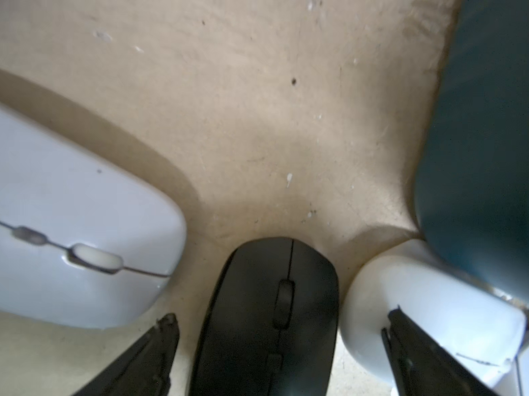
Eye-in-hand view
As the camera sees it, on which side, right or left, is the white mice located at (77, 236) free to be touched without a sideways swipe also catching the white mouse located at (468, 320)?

left

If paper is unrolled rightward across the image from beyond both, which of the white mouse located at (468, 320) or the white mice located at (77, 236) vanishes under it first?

the white mice

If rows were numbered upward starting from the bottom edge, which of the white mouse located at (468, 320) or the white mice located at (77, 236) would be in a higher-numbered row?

the white mice

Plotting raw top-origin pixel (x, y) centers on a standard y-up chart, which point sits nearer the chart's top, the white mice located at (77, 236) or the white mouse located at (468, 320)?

the white mouse

